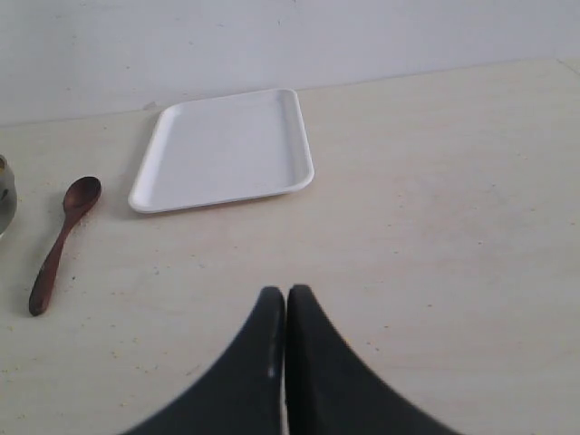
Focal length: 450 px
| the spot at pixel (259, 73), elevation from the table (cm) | 3 |
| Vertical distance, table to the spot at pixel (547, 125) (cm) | 0 |
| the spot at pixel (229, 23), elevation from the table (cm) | 11 |
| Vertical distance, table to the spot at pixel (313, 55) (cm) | 5 |
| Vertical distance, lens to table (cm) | 27 |
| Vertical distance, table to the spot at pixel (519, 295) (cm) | 0 |
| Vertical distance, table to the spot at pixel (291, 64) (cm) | 4 |
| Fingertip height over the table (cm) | 17 |
